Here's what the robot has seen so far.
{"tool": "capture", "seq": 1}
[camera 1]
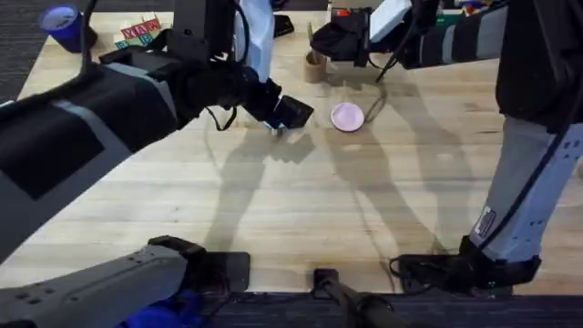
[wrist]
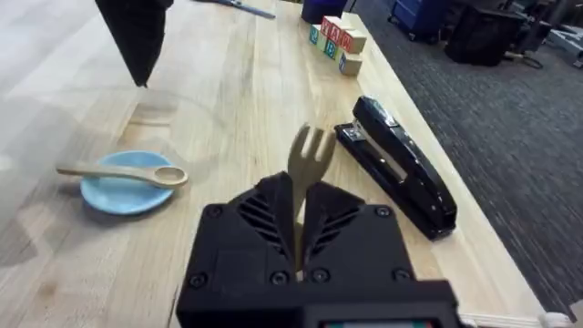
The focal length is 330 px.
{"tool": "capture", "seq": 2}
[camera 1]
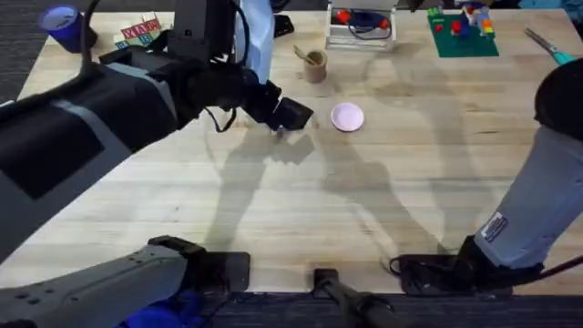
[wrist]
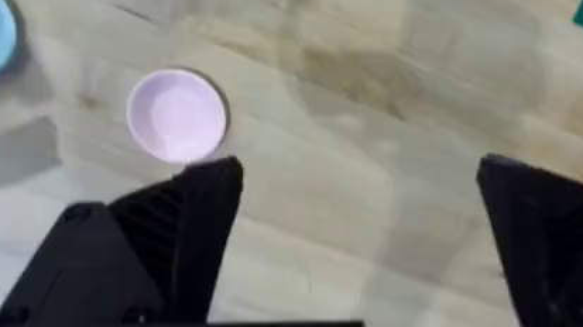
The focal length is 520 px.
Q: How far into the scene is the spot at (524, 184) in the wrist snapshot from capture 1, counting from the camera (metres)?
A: Around 1.96 metres.
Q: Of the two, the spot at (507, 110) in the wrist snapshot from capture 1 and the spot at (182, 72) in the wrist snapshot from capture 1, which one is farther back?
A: The spot at (507, 110) in the wrist snapshot from capture 1.
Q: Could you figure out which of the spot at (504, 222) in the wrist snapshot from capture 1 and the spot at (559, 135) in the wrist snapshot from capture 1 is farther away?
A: The spot at (559, 135) in the wrist snapshot from capture 1.
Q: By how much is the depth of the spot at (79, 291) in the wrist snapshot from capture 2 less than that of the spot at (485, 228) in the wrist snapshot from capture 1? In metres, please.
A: 0.23 metres.
